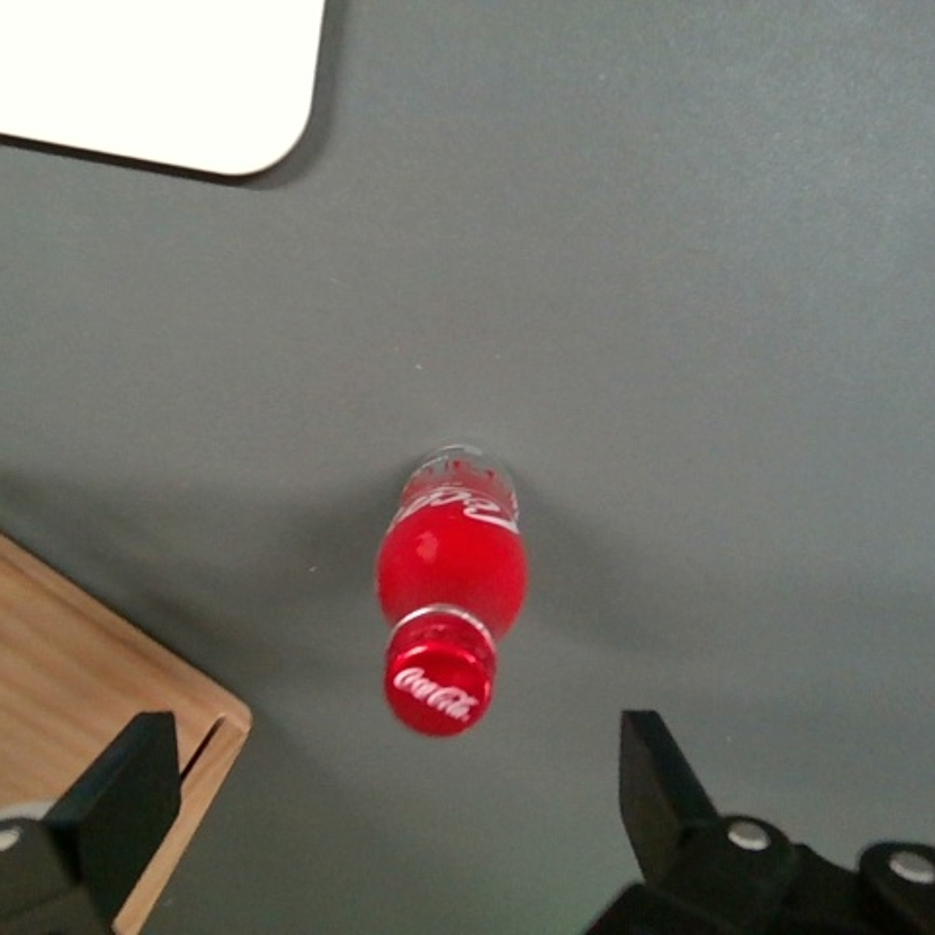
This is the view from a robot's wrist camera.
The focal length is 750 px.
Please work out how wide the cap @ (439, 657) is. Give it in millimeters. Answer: Just about 27 mm.
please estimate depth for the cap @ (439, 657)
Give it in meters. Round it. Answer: Roughly 0.18 m from the viewpoint.
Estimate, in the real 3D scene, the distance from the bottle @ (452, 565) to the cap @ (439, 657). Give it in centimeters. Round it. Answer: That's roughly 5 cm.
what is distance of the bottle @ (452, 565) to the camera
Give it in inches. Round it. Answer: Close to 9 in.
